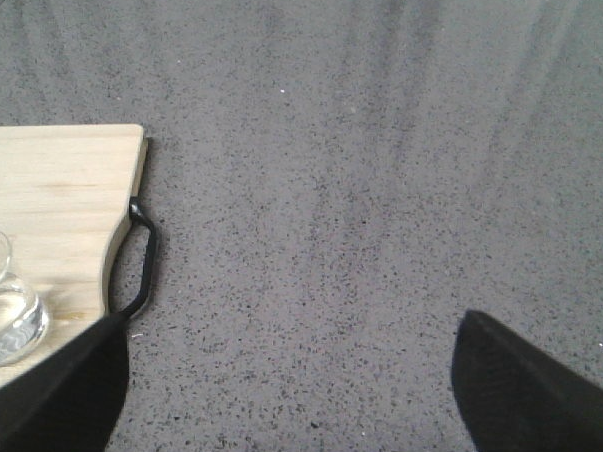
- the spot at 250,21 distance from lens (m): 0.567
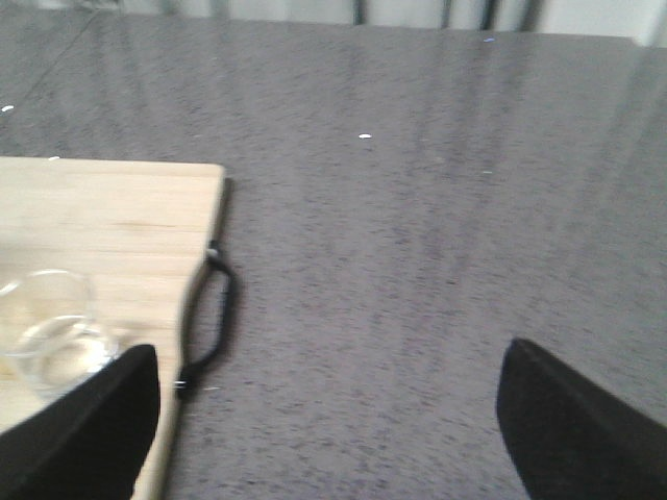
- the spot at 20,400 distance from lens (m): 0.259
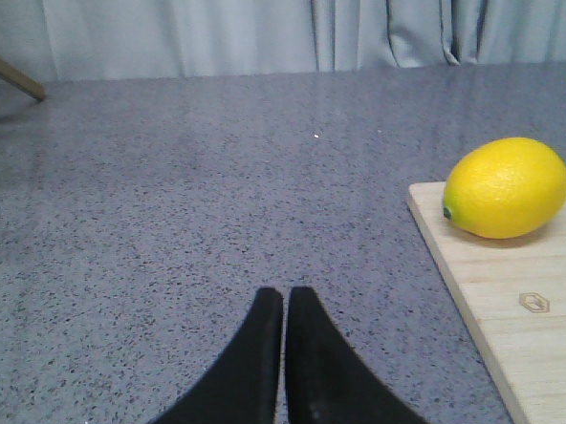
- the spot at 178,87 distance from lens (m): 0.657
